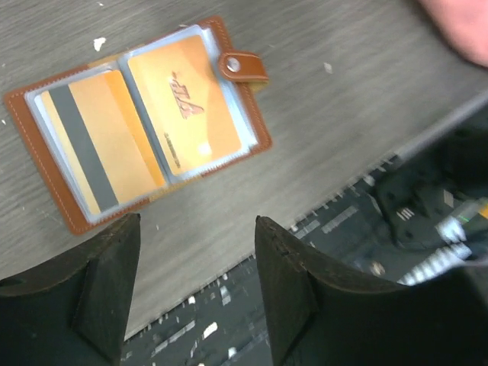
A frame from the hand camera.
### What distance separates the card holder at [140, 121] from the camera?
22.4 cm

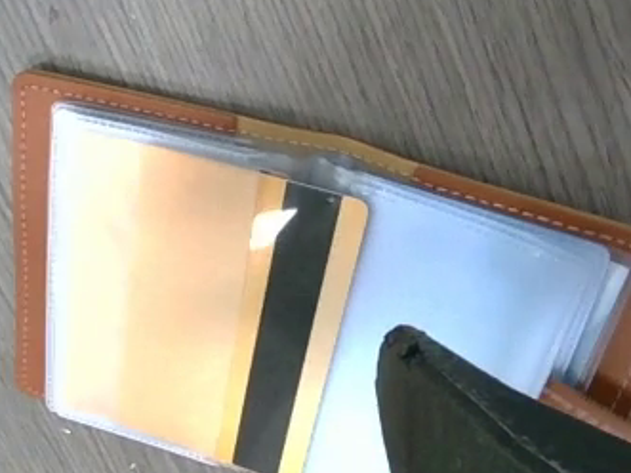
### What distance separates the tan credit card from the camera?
19.7 cm

